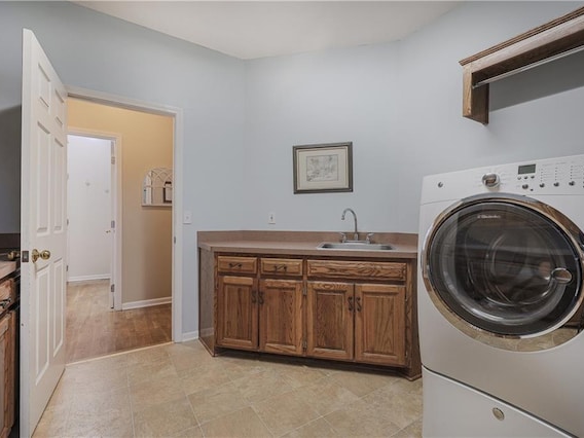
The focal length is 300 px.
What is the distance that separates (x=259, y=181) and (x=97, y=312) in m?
2.35

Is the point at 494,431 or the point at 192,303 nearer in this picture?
the point at 494,431

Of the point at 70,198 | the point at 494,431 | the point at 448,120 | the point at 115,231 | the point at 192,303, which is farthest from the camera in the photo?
the point at 70,198

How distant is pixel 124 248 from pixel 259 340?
2174 millimetres

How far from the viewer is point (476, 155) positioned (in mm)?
1937

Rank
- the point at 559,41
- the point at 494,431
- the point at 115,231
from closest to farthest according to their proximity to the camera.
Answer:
1. the point at 494,431
2. the point at 559,41
3. the point at 115,231

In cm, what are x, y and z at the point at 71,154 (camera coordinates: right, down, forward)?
(-352, -103, 480)

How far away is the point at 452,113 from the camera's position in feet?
6.79

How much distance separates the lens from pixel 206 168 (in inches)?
105

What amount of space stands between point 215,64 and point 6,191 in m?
1.84

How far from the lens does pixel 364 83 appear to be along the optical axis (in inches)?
99.9

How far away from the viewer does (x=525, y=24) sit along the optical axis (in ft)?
5.60

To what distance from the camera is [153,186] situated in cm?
357

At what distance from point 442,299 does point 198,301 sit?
2.00 m

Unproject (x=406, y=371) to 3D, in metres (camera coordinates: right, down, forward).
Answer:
(0.75, 1.00, 1.96)

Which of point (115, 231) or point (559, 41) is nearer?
point (559, 41)

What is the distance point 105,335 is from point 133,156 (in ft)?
6.40

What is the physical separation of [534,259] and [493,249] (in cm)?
14

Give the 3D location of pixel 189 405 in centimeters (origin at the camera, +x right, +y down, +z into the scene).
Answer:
(-57, 104, 167)

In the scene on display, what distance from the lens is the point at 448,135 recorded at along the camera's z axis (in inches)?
82.7

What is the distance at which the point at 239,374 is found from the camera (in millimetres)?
2004

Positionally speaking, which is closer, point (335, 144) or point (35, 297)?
point (35, 297)

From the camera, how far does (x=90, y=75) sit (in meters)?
2.17
